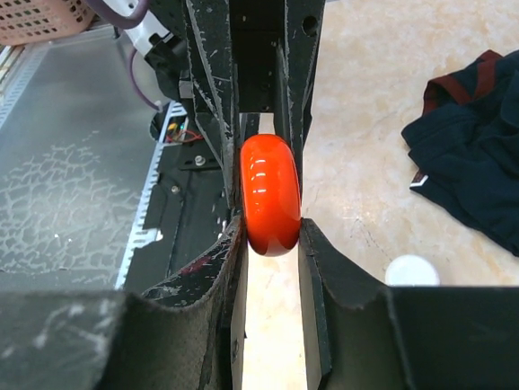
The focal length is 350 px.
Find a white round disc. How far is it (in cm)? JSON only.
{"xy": [411, 270], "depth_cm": 32.9}
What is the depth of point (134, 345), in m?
0.038
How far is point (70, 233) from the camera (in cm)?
46.5
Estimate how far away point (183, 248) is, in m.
0.417
